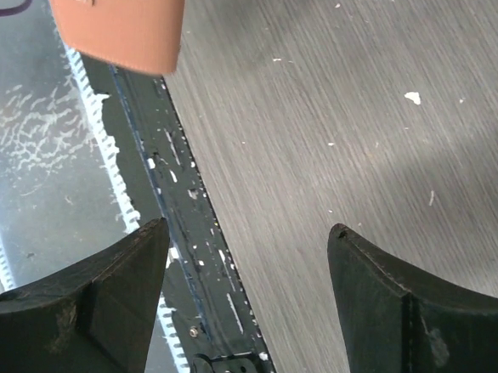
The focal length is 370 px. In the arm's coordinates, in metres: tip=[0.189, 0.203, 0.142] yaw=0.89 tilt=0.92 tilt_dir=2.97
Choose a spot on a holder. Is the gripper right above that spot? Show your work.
Holder: pixel (123, 19)
Where the gripper would land: (351, 194)
Gap right in the picture ~ -0.089 m
Gap up in the picture ~ 0.103 m
Picture right, in the arm's axes = (cos(yaw), sin(yaw)) = (cos(0.89), sin(0.89)) = (0.629, 0.777)
Picture up, in the arm's axes = (-sin(yaw), cos(yaw)) = (-0.777, 0.629)
Move = gap right * picture right + gap up * picture up = -0.089 * (0.629, 0.777) + 0.103 * (-0.777, 0.629) = (-0.136, -0.004) m
New position = tip + move = (0.189, 0.203) + (-0.136, -0.004) = (0.053, 0.199) m
Distance to move = sqrt((-0.136)**2 + (-0.004)**2) = 0.136 m
Lined up (within 0.02 m)? 0.136 >= 0.02, so no
